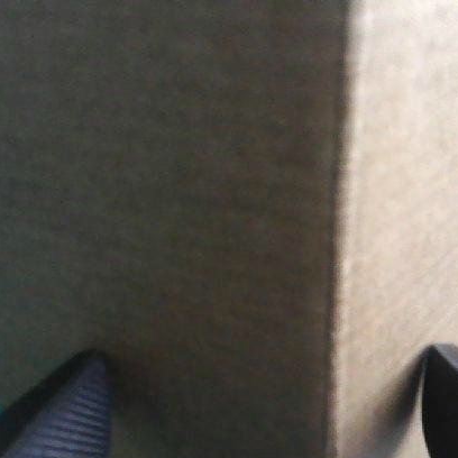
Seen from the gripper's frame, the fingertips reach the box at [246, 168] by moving 0.2 inches left, 2.1 inches up and 0.9 inches back.
